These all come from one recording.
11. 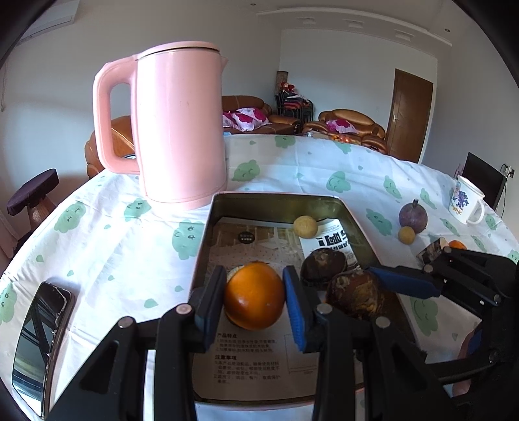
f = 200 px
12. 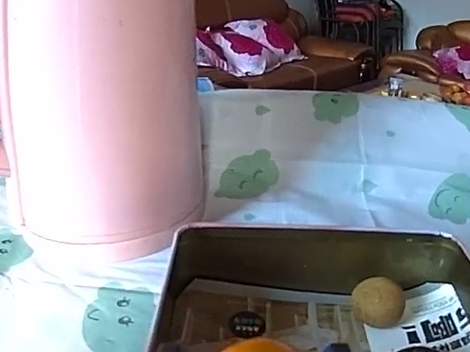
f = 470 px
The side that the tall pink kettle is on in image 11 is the left.
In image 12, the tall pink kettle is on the left.
